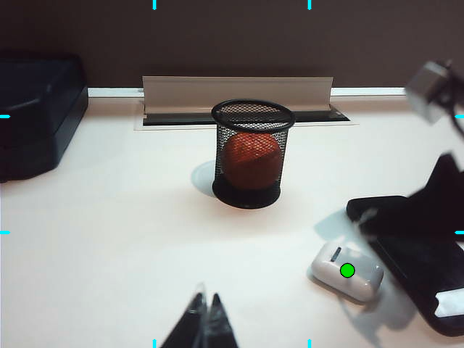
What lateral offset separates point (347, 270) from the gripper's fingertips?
9.8 cm right.
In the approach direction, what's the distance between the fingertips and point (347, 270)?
13.7 cm.
